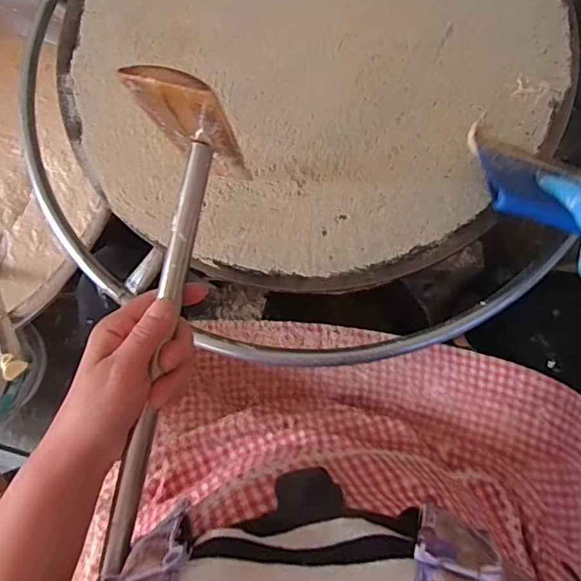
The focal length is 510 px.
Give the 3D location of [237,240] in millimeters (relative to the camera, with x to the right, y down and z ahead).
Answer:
(-53, -57, 523)

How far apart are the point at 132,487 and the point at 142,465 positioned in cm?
1.4

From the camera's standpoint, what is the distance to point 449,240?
1.653 ft

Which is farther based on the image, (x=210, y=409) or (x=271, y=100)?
(x=210, y=409)

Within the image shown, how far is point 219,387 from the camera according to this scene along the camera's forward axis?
63.7cm

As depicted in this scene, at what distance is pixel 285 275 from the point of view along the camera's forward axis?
1.676 ft

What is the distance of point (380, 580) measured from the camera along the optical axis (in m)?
0.29

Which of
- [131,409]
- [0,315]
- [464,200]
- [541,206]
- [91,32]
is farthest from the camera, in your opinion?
[0,315]

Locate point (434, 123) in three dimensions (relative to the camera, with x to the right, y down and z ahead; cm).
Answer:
(15.4, -18.0, 51.4)

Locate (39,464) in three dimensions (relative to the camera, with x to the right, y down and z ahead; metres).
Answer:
(-0.156, 0.102, 0.353)

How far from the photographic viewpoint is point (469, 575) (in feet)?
0.90

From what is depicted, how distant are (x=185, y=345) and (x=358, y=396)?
1.054ft

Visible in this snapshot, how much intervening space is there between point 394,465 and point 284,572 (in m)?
0.19

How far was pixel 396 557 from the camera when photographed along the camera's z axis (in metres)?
0.30

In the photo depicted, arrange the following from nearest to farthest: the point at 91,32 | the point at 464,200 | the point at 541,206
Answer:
the point at 541,206
the point at 464,200
the point at 91,32

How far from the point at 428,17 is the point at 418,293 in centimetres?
56.9

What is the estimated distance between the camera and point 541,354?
571 millimetres

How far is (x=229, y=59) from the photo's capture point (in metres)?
0.54

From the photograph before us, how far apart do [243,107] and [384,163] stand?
0.541ft

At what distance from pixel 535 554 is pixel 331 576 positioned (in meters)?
0.28

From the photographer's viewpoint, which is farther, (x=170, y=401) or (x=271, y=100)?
(x=271, y=100)

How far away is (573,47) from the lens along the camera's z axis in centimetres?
50.7

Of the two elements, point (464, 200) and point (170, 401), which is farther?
point (464, 200)
